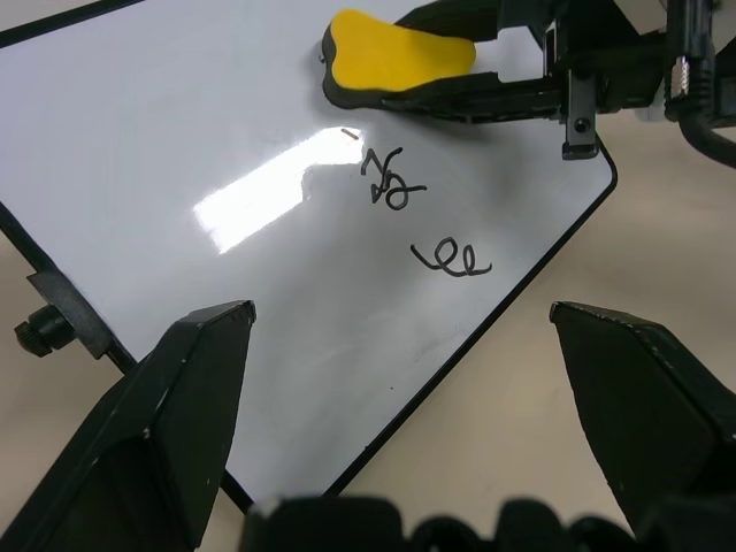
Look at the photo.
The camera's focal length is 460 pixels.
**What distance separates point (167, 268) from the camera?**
14.8 cm

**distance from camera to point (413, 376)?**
18.4 cm

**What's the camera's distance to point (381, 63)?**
17.7 cm

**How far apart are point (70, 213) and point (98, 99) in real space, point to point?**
4.0 cm

